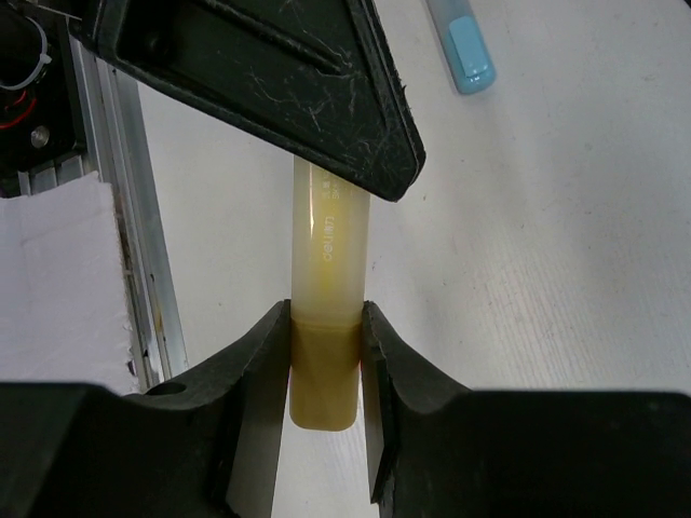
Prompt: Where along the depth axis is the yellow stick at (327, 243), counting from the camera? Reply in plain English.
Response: Its depth is about 13 cm.

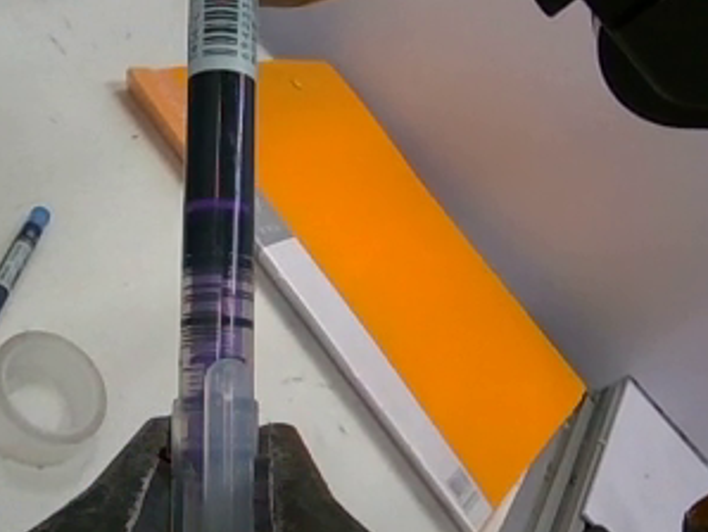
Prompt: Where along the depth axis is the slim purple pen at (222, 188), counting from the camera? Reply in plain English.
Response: Its depth is about 12 cm.

